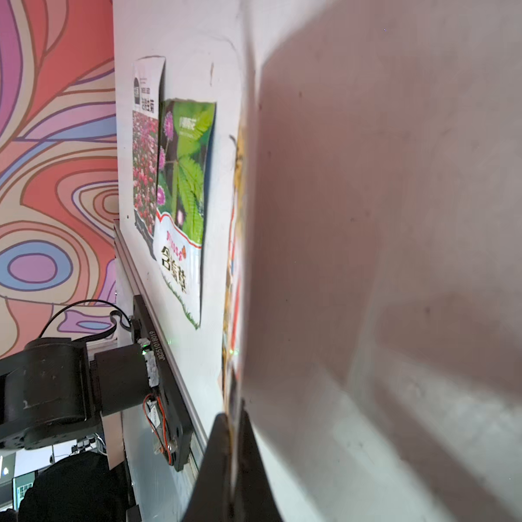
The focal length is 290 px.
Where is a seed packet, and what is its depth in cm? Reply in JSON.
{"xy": [186, 116], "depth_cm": 19.5}
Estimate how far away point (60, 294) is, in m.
0.58
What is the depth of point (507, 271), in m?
0.06
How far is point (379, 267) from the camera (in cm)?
8.6
